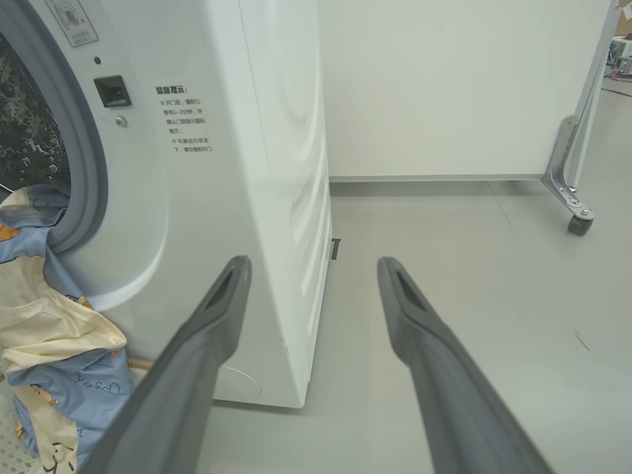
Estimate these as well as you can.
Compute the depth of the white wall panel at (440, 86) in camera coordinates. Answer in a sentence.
The camera is 867 millimetres from the white wall panel at (440, 86).
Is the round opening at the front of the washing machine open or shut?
Open
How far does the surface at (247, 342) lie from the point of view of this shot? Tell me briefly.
Maybe 377 millimetres.
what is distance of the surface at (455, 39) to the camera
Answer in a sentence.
It's 808 millimetres away.
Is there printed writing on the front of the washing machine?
Yes, there is dark printed writing on its front.
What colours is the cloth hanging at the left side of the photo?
Mostly blue and cream
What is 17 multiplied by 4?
17 multiplied by 4 is 68.
